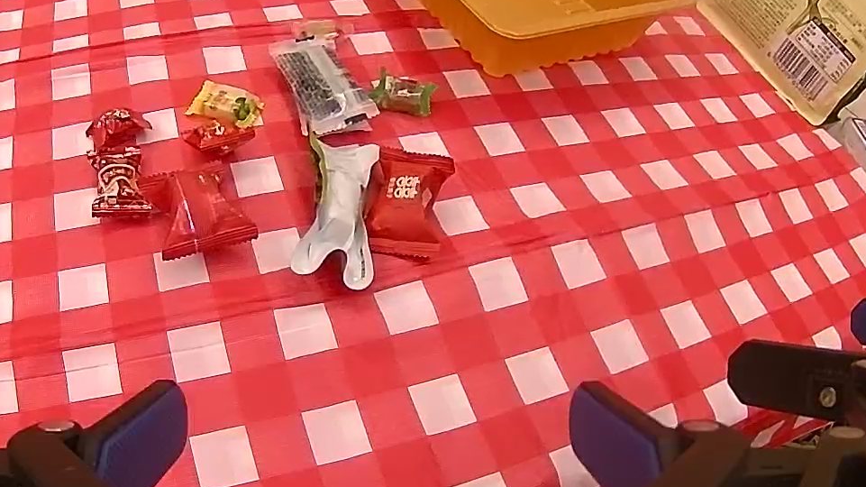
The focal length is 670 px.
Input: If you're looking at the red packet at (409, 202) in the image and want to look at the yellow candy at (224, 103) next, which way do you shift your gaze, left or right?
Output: left
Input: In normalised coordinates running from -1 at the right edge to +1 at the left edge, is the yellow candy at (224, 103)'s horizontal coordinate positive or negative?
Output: positive
